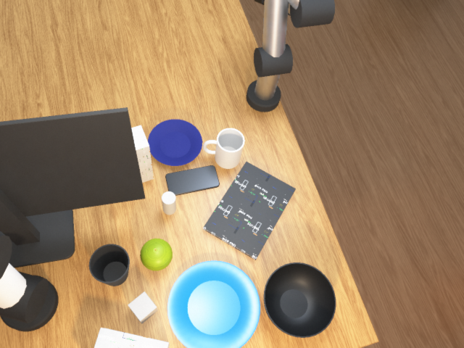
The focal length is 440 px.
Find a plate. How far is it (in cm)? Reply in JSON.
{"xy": [214, 306], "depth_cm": 108.3}
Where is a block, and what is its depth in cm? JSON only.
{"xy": [143, 307], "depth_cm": 102.3}
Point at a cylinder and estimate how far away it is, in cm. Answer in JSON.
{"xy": [169, 203], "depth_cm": 111.5}
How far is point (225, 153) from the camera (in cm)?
118.5
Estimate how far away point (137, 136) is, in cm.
106.7
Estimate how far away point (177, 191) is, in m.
1.21
